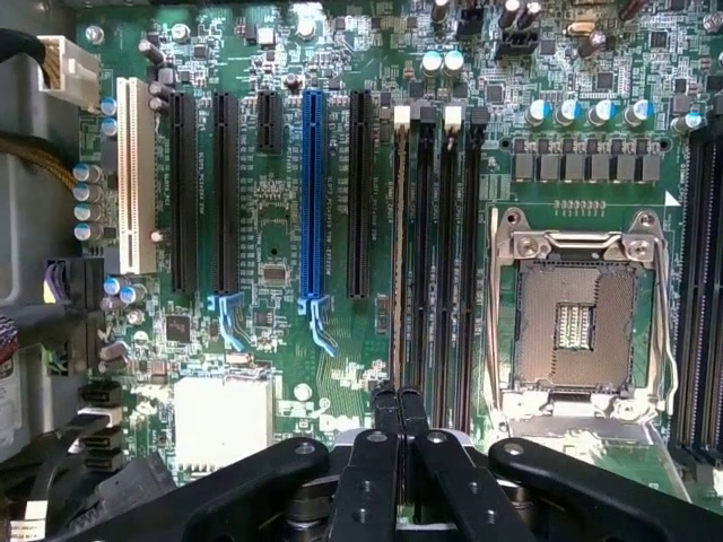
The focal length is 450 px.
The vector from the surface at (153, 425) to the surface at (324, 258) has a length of 5 inches.
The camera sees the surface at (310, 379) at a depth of 8 inches.
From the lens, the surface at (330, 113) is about 8 inches away.
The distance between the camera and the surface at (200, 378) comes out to 8 inches.
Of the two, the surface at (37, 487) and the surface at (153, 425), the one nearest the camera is the surface at (37, 487).
